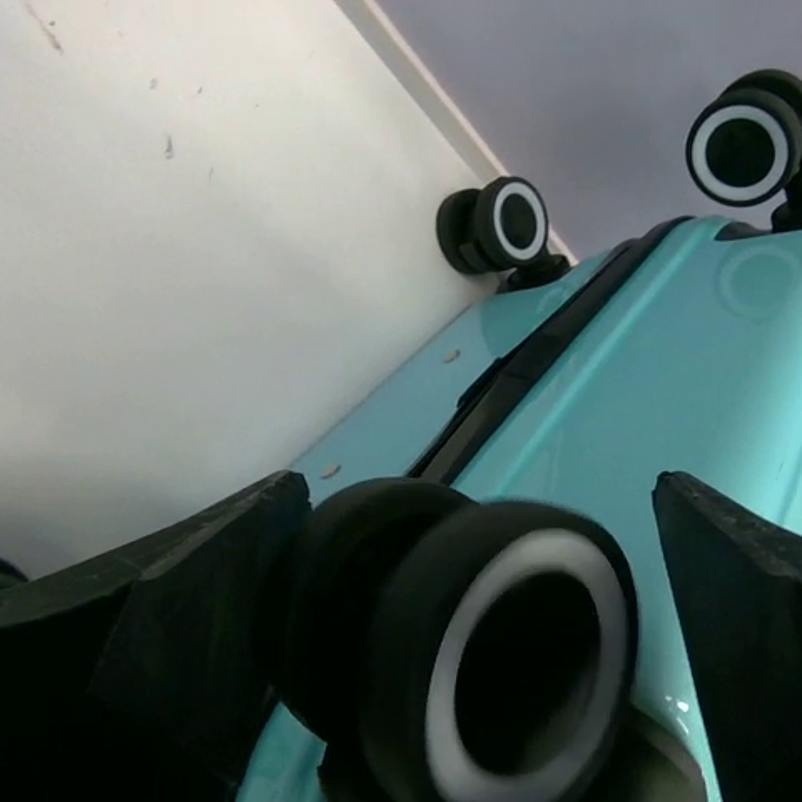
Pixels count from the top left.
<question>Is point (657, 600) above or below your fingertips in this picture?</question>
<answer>below</answer>
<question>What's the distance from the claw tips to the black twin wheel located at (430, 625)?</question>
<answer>51 millimetres</answer>
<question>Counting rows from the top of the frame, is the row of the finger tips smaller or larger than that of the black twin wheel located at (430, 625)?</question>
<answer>smaller</answer>
